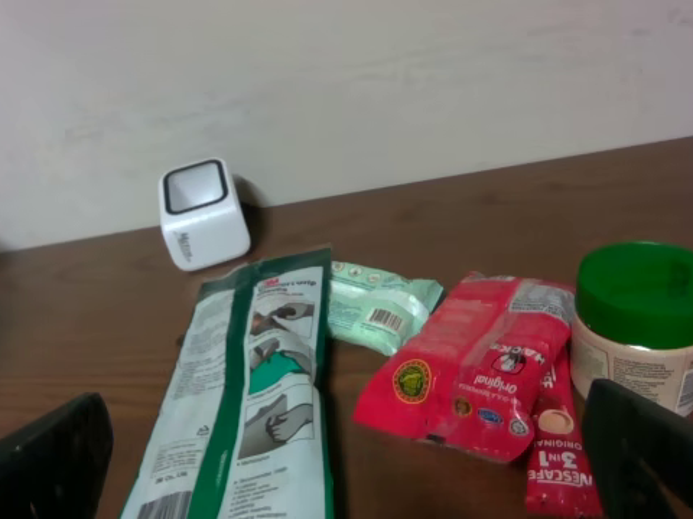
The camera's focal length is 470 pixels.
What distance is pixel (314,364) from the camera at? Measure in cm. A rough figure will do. 32 cm
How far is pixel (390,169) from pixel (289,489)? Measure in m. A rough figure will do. 0.44 m
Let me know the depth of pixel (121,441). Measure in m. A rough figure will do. 0.33 m
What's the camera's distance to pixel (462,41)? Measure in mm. 517 mm
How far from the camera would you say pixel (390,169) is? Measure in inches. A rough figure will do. 24 in
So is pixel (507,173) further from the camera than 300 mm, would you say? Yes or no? Yes
